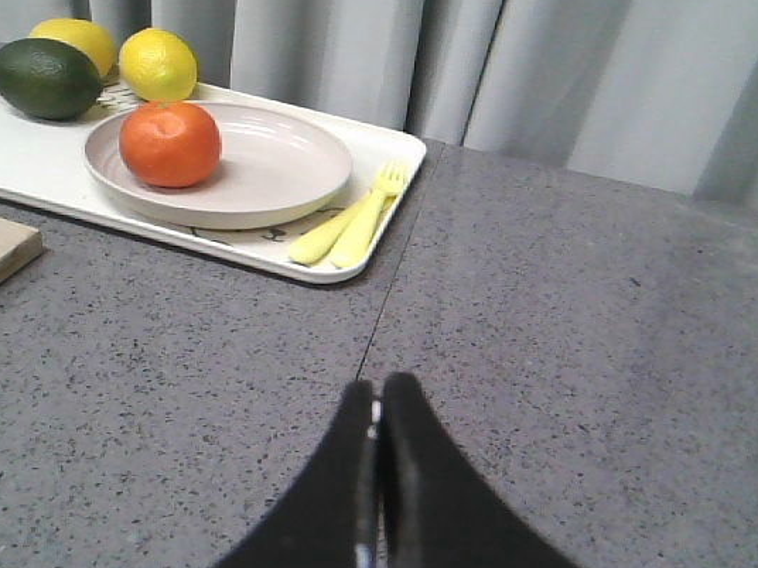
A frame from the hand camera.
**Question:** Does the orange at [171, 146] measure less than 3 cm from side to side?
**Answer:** No

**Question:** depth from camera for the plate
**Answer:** It's 58.9 cm away.

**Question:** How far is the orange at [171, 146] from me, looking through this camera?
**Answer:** I'd estimate 49.1 cm.

